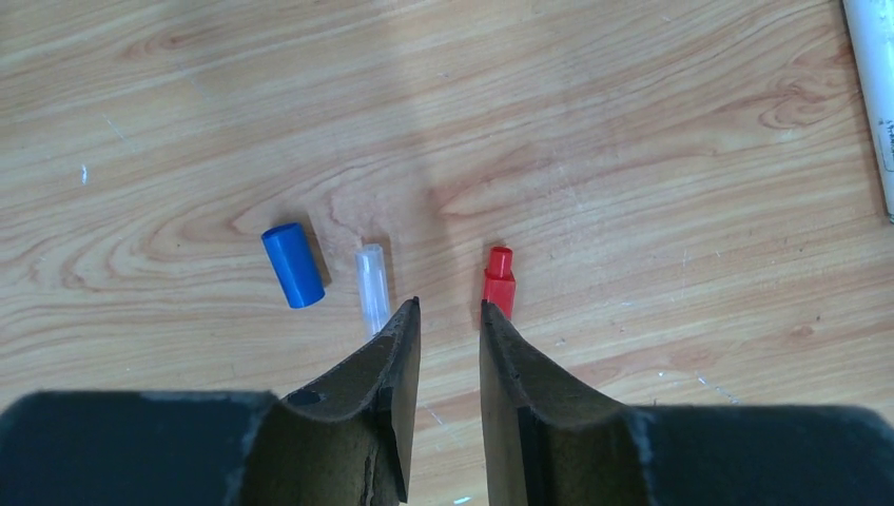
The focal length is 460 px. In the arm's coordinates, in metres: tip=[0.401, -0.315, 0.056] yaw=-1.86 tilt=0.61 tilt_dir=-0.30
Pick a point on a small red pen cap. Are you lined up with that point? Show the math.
Small red pen cap: pixel (501, 290)
Where the gripper would land if lowered straight down: (450, 272)
Offset right in the picture ≈ 0.020 m
Offset up in the picture ≈ -0.005 m
Picture right, in the arm's axes = (cos(yaw), sin(yaw)) = (cos(-1.86), sin(-1.86)) = (-0.285, -0.958)
Picture up, in the arm's axes = (-sin(yaw), cos(yaw)) = (0.958, -0.285)
Move = offset right * picture right + offset up * picture up = 0.020 * (-0.285, -0.958) + (-0.005) * (0.958, -0.285) = (-0.010, -0.018) m
Goal = tip + move = (0.401, -0.315) + (-0.010, -0.018) = (0.391, -0.333) m
Distance to move = sqrt((-0.010)^2 + (-0.018)^2) = 0.021 m
Lined up (within 0.02 m)? 0.021 >= 0.02, so no
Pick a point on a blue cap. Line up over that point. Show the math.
Blue cap: pixel (287, 247)
Where the gripper would land if lowered straight down: (450, 272)
Offset right in the picture ≈ -0.061 m
Offset up in the picture ≈ 0.014 m
Picture right, in the arm's axes = (cos(yaw), sin(yaw)) = (cos(-1.86), sin(-1.86)) = (-0.285, -0.958)
Picture up, in the arm's axes = (-sin(yaw), cos(yaw)) = (0.958, -0.285)
Move = offset right * picture right + offset up * picture up = -0.061 * (-0.285, -0.958) + 0.014 * (0.958, -0.285) = (0.031, 0.054) m
Goal = tip + move = (0.401, -0.315) + (0.031, 0.054) = (0.432, -0.261) m
Distance to move = sqrt(0.031^2 + 0.054^2) = 0.062 m
Lined up before moving (within 0.02 m)? 0.062 >= 0.02, so no
